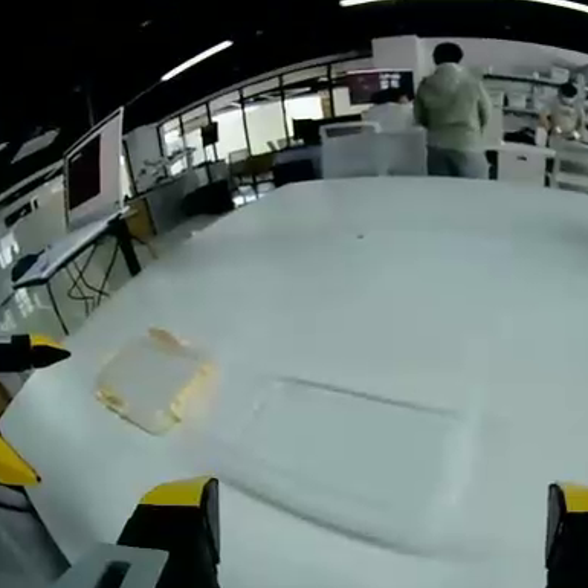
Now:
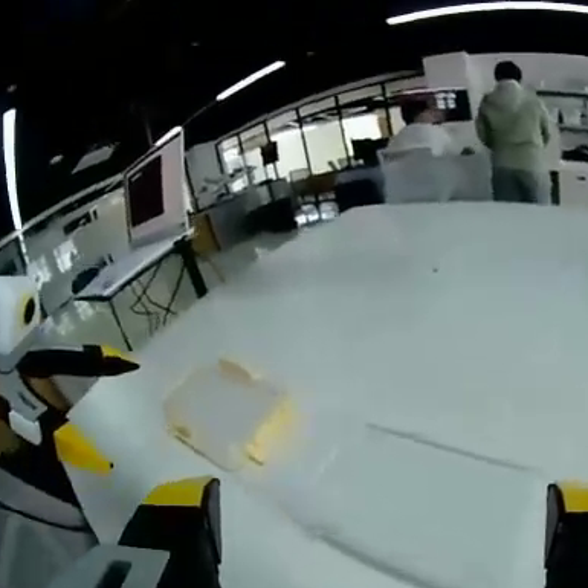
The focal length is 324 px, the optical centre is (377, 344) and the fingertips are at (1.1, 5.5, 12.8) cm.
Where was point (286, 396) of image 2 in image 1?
[209, 358]
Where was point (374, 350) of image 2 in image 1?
[300, 313]
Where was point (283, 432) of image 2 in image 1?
[206, 392]
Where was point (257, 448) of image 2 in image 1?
[178, 406]
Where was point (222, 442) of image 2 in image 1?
[150, 408]
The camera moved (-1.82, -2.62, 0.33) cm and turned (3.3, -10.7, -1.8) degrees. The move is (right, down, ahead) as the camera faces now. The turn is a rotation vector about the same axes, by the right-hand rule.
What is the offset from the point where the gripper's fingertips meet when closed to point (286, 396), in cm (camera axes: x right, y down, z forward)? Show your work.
Same point in image 1: (209, 358)
Lens distortion: noticeable, but triangulation still works here
With the camera's turn undone = (209, 358) rotated by (-3.3, 10.7, 1.8) degrees = (279, 371)
Disparity in y = 371 - 396 = -25 px
Pixels from centre = 371 - 344 = 27 px
Depth = (focal length * move down - pixels from centre * move ahead) / disparity = (324 * (-2.62) - 27 * 0.33) / (-25) = (-848.88 - 8.91) / (-25) = -857.79 / (-25) = 34.3 cm
Right of the camera ≈ -10.0 cm
Down from the camera ≈ 5.7 cm
From the fingertips = (right, down, depth) - fingertips = (-10.0, 5.7, 34.3) - (1.1, 5.5, 12.8) = (-11.1, 0.2, 21.5) cm
If I closed now, would that point be between the fingertips? no
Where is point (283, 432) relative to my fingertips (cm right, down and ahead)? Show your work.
Same point in image 1: (206, 392)
Lens distortion: noticeable, but triangulation still works here
With the camera's turn undone = (206, 392) rotated by (-3.3, 10.7, 1.8) degrees = (274, 403)
Disparity in y = 403 - 432 = -29 px
Pixels from centre = 403 - 344 = 59 px
Depth = (focal length * move down - pixels from centre * move ahead) / disparity = (324 * (-2.62) - 59 * 0.33) / (-29) = (-848.88 - 19.47) / (-29) = -868.35 / (-29) = 29.9 cm
Right of the camera ≈ -9.2 cm
Down from the camera ≈ 8.7 cm
From the fingertips = (right, down, depth) - fingertips = (-9.2, 8.7, 29.9) - (1.1, 5.5, 12.8) = (-10.3, 3.2, 17.1) cm
If I closed now, would that point be between the fingertips? no
